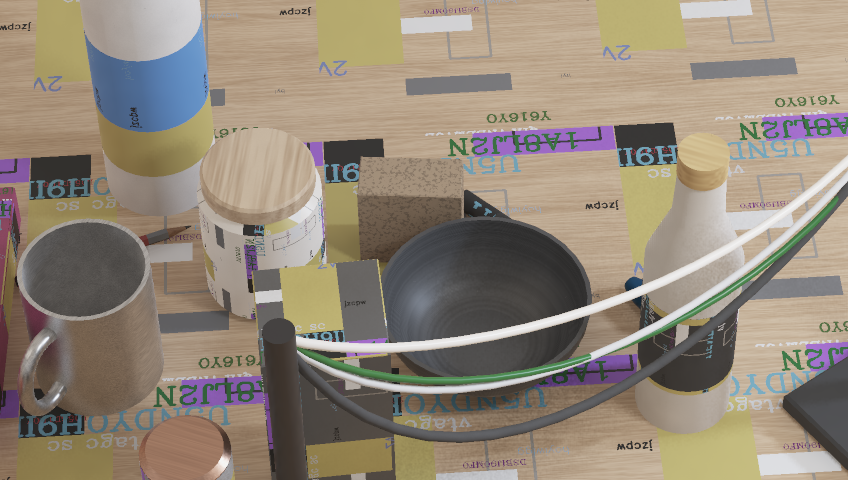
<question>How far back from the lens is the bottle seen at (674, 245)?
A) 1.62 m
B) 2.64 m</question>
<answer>A</answer>
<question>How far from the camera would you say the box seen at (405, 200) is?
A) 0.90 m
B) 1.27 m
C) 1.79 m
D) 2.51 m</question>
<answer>C</answer>
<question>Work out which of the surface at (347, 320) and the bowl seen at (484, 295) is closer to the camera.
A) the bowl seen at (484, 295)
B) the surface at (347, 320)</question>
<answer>B</answer>
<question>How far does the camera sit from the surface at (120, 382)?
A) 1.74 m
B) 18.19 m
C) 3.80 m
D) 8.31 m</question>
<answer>A</answer>
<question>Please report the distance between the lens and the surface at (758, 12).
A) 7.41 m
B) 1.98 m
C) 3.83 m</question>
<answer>B</answer>
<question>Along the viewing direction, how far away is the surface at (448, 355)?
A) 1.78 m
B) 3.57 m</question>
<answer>A</answer>
